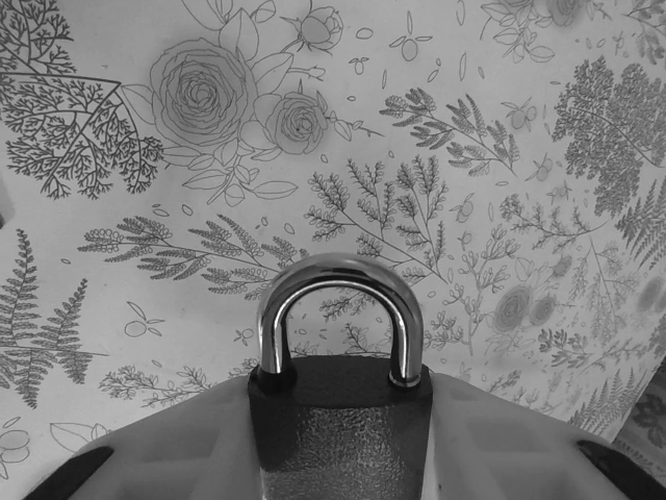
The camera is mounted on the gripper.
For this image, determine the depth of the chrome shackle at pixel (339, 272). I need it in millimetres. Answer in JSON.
{"answer_mm": 71}
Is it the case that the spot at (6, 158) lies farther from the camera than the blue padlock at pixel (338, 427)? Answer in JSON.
{"answer": true}
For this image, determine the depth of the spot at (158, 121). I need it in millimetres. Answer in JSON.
{"answer_mm": 153}
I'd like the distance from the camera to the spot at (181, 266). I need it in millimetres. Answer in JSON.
{"answer_mm": 177}
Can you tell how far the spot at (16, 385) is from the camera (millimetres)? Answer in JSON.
{"answer_mm": 163}
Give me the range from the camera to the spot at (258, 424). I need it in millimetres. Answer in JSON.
{"answer_mm": 77}
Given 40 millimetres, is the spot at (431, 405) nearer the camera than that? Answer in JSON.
{"answer": false}
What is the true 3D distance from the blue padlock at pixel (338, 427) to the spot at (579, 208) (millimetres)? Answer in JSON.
{"answer_mm": 297}
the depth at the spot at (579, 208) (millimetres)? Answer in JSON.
{"answer_mm": 301}
